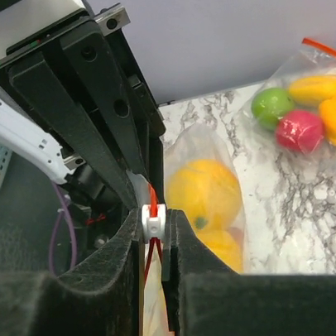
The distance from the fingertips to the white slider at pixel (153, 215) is 1.6 cm.
